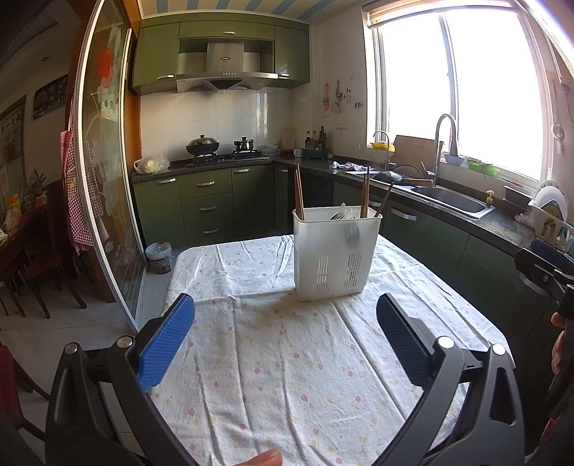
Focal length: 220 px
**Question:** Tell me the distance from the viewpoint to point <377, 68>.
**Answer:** The photo places point <377, 68> at a depth of 133 centimeters.

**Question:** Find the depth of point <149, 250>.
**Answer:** The photo places point <149, 250> at a depth of 164 centimeters.

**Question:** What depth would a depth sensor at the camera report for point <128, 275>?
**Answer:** Looking through the camera, point <128, 275> is about 118 centimeters away.

